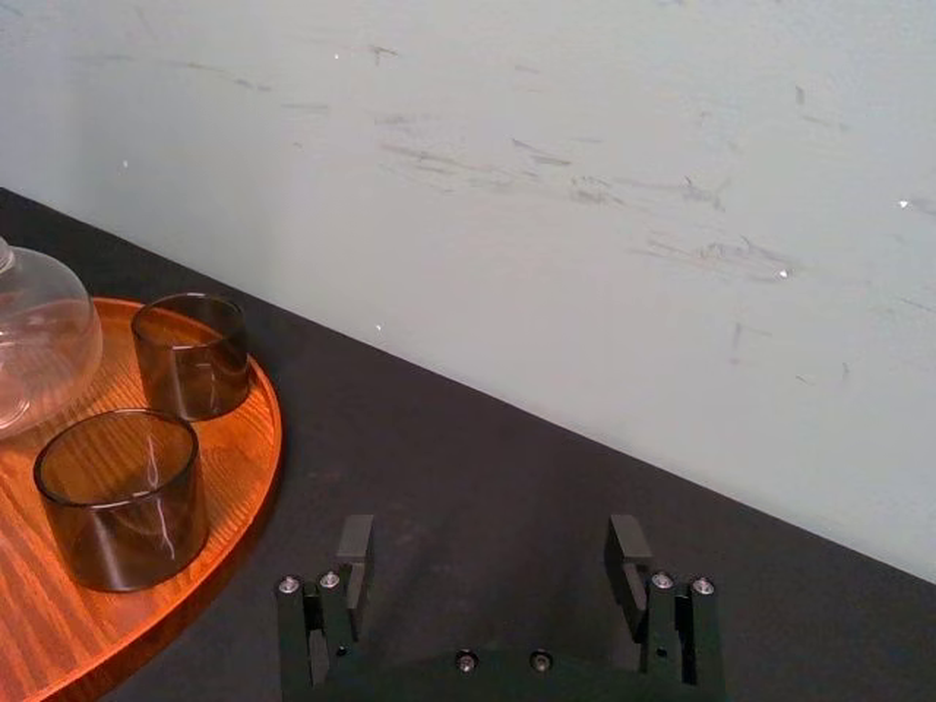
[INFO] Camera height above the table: 26.2 cm
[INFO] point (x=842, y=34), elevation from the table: 27.2 cm
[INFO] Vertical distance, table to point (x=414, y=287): 6.1 cm
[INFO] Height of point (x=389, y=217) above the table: 10.9 cm
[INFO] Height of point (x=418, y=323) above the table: 3.2 cm
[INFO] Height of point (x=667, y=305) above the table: 11.2 cm
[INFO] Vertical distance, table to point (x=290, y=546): 0.0 cm
